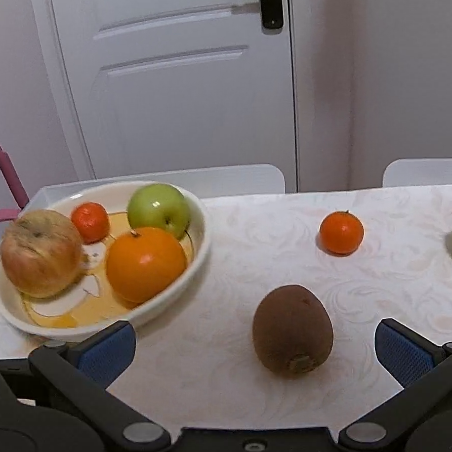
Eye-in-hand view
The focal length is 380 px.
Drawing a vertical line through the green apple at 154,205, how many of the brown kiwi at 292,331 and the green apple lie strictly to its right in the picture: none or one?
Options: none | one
one

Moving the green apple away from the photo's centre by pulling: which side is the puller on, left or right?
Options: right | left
left

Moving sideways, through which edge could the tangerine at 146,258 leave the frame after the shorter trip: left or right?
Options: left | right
left

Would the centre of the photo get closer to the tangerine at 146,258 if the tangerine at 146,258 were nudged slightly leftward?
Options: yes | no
no

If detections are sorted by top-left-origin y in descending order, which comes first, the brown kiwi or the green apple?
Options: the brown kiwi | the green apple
the brown kiwi

